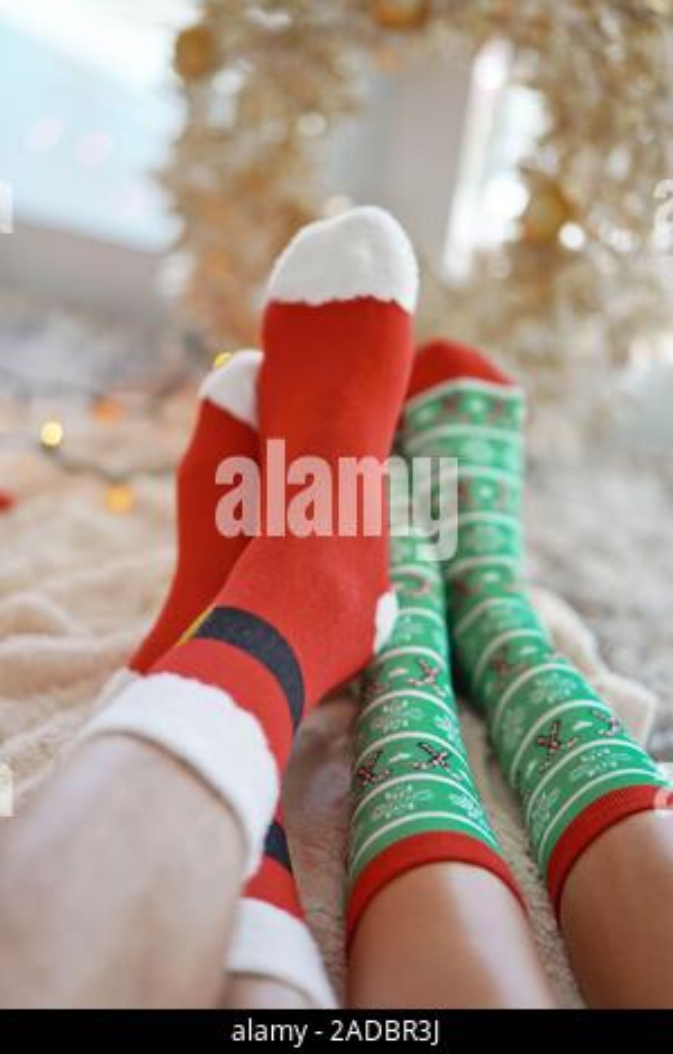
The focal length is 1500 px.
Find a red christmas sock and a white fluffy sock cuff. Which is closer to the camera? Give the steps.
Red christmas sock: at (297, 572), depth ~ 81.1 cm
White fluffy sock cuff: at (203, 745), depth ~ 66.0 cm
Compare the depths: 66.0 < 81.1
Closer to the camera: white fluffy sock cuff
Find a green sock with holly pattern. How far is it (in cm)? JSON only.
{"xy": [413, 747], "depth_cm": 80.1}
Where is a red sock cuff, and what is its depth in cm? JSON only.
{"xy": [418, 860], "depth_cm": 71.4}
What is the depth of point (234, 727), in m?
0.683
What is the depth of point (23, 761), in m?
0.840
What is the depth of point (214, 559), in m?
0.934
